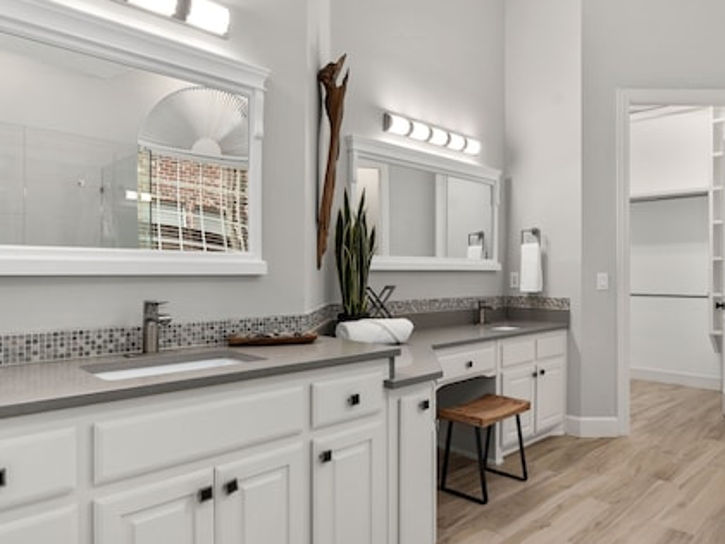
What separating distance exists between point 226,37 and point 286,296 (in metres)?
1.08

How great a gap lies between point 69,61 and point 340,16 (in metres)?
1.44

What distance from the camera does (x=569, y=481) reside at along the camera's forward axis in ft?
9.25

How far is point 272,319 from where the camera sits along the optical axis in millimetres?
2322

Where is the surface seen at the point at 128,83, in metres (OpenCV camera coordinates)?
(-0.80, -0.66, 1.96)

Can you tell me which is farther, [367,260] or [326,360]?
[367,260]

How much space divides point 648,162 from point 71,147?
501 cm

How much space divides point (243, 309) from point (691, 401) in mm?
4011

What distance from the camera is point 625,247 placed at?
348 centimetres

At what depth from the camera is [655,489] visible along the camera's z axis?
8.77ft

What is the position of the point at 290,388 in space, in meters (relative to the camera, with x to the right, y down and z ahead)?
(-0.21, 0.34, 1.62)

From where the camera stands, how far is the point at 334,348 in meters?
1.91

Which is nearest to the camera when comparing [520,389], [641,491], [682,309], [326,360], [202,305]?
[326,360]

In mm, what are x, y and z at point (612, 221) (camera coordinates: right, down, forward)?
(1692, -343, 3497)

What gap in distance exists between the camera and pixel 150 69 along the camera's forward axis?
6.57 ft

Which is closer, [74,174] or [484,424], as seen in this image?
[74,174]

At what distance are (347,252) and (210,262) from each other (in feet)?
2.45

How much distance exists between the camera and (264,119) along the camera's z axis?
7.55 ft

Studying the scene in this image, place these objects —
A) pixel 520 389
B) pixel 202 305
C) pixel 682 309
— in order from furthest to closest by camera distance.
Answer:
pixel 682 309 → pixel 520 389 → pixel 202 305

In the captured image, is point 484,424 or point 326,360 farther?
point 484,424

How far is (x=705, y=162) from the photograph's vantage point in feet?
15.3

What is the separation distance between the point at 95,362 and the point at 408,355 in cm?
116

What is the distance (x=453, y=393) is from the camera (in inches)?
127
